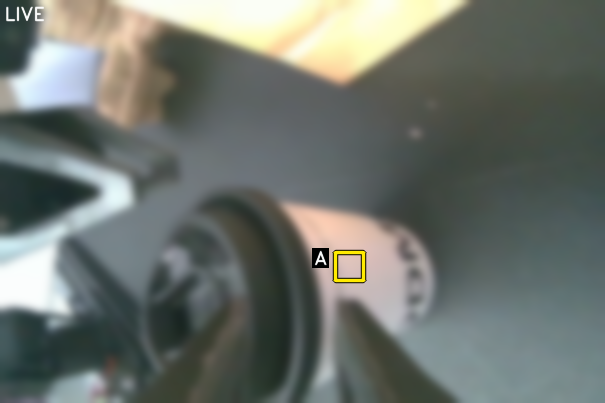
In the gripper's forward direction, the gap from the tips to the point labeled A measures 0.05 metres.
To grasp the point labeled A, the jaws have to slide right.
